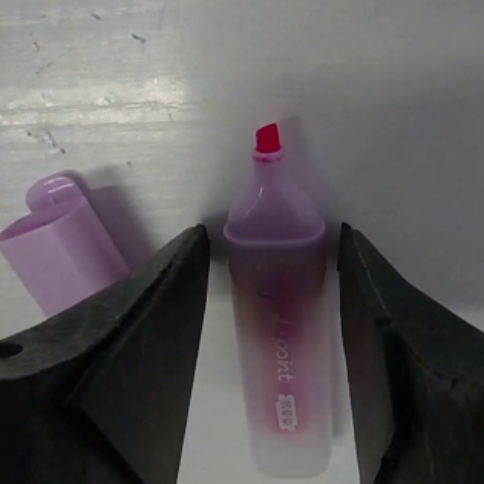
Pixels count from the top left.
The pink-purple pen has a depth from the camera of 0.148 metres.
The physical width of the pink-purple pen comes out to 0.023 metres.
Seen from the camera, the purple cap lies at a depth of 0.135 metres.
